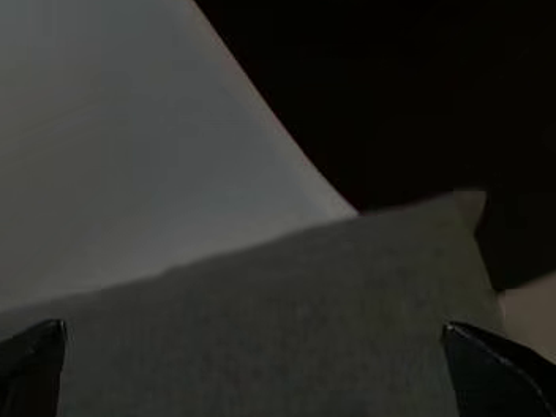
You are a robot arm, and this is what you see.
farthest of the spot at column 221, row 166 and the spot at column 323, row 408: The spot at column 221, row 166
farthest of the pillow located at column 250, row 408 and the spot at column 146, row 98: The spot at column 146, row 98
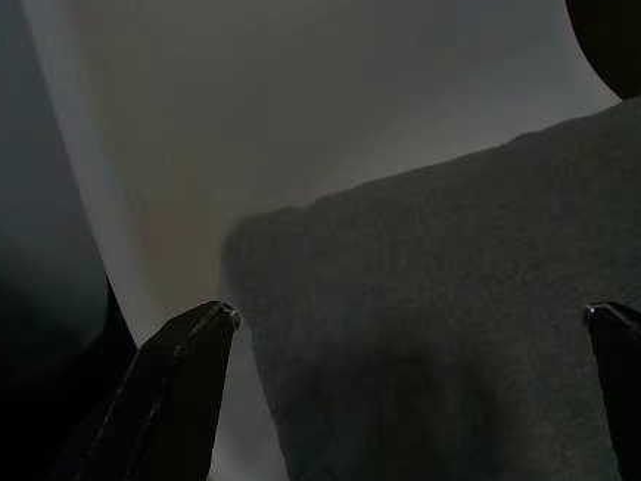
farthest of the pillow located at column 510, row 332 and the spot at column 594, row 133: The spot at column 594, row 133
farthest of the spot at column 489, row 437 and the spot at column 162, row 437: The spot at column 489, row 437
